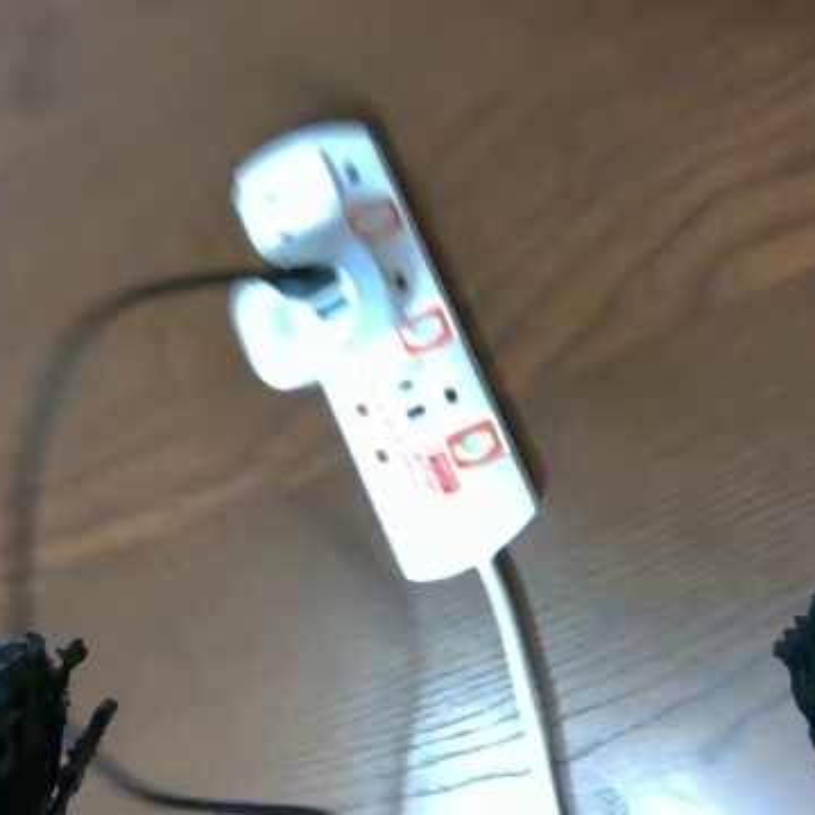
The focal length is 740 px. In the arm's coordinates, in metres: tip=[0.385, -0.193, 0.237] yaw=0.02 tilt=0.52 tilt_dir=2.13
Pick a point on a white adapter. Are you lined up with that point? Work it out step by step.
White adapter: pixel (370, 340)
Spot straight below the gripper: (557, 486)
Gap right in the image ≈ -0.072 m
Gap up in the image ≈ 0.063 m
Image right, in the arm's axes = (cos(yaw), sin(yaw)) = (cos(0.02), sin(0.02)) = (1.000, 0.020)
Image up, in the arm's axes = (-sin(yaw), cos(yaw)) = (-0.020, 1.000)
Move = gap right × image right + gap up × image up = -0.072 × (1.000, 0.020) + 0.063 × (-0.020, 1.000) = (-0.073, 0.062) m
Target = tip + move = (0.385, -0.193) + (-0.073, 0.062) = (0.312, -0.131) m
Length of the move = √((-0.073)² + 0.062²) = 0.096 m
Lined up (within 0.02 m)? 0.096 ≥ 0.02, so no
